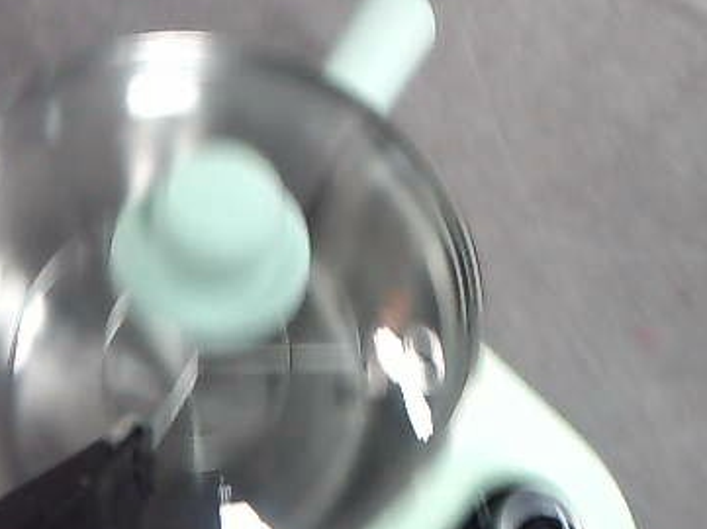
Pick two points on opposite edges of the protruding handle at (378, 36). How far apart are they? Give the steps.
True span ≈ 3.0 cm
Endpoints: (352, 20), (420, 63)
Span in the image = √((420 − 352)² + (63 − 20)²) = 80 px
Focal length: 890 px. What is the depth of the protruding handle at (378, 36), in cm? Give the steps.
Depth = focal length × true span / span in the image = 890 × 3.0 / 80 = 33.4 cm
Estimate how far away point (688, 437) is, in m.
0.428
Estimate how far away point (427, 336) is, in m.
0.258
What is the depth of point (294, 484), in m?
0.242
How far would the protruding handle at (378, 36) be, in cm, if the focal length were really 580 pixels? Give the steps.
Depth = focal length × true span / span in the image = 580 × 3.0 / 80 = 21.8 cm
